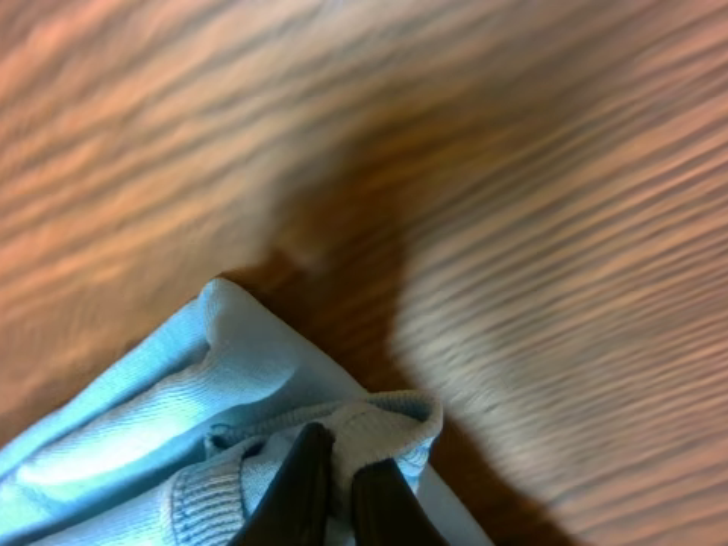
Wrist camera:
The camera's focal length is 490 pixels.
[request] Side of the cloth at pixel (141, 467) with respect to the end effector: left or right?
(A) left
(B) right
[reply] (A) left
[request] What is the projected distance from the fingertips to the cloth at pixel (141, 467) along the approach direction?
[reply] 2.3 centimeters
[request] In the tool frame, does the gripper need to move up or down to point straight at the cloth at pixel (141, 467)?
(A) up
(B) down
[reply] (B) down
